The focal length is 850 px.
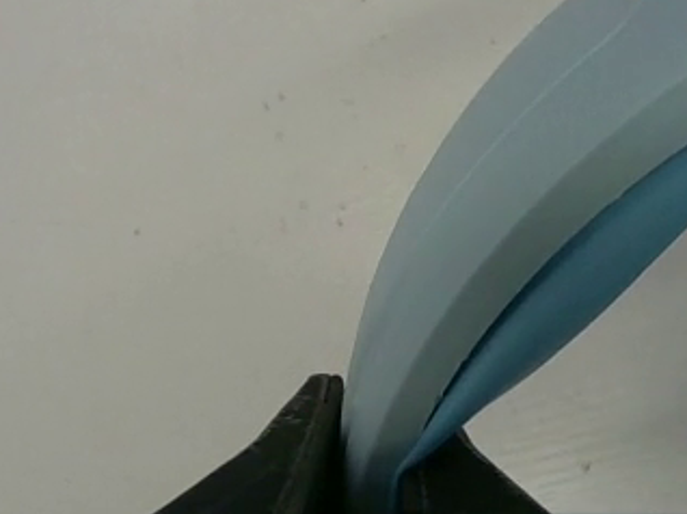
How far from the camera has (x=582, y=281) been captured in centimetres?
9.4

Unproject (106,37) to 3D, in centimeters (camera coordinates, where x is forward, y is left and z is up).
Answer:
(39.3, 10.6, 9.8)

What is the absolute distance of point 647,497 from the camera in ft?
1.014

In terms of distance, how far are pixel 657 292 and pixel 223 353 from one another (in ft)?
0.619

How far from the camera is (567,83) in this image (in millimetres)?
94

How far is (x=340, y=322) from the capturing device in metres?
0.355

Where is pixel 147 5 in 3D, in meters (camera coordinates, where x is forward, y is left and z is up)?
(0.382, 0.085, 0.110)

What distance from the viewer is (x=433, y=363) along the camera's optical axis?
0.315 feet

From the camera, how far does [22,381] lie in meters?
0.430

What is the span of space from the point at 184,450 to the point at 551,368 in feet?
0.580

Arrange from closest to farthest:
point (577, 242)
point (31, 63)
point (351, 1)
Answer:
point (577, 242) < point (351, 1) < point (31, 63)

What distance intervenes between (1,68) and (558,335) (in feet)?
1.266

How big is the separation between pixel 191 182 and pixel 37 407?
0.145 metres

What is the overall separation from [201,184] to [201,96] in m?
0.038

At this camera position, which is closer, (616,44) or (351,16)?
(616,44)

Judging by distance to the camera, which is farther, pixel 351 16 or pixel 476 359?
pixel 351 16

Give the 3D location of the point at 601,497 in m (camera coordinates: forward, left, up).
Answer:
(0.316, -0.100, -0.093)

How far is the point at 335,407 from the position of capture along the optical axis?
12.7 centimetres

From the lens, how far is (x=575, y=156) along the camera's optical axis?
8.6cm

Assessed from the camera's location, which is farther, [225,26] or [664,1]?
[225,26]

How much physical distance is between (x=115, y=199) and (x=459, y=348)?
12.89 inches

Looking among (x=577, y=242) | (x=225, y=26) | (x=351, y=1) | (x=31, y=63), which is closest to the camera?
(x=577, y=242)

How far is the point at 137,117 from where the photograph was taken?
0.389 metres
